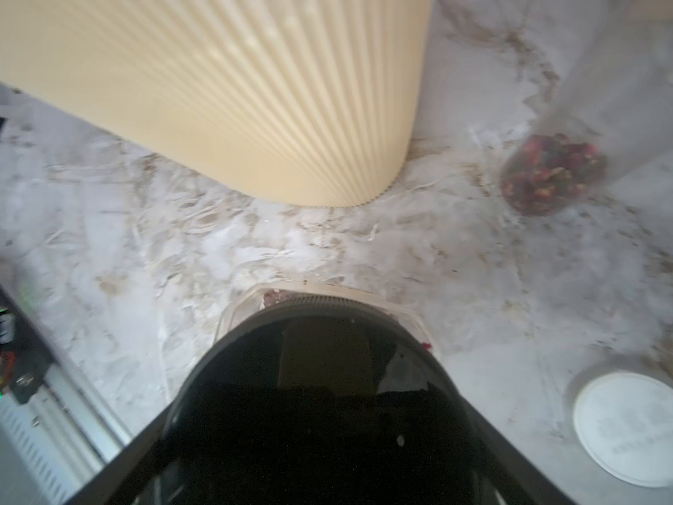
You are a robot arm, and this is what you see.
Say the depth of the white lid at (637, 425). Use centimetres.
=> 19.2
Say the depth of the spot at pixel (15, 330). Use centimetres.
=> 34.5
Say the depth of the spot at pixel (136, 266). Use centimetres.
=> 32.4
Say the depth of the spot at pixel (537, 229). Use centimetres.
=> 23.2
Say the depth of the spot at pixel (451, 46). Use centimetres.
=> 26.6
Say the depth of the spot at pixel (495, 229). Use centimetres.
=> 23.8
Check whether the distance from the camera to the spot at pixel (13, 431) is below 24 cm. True or false?
=> false
camera to the spot at pixel (573, 38) distance pls
Use centimetres.
=> 24.3
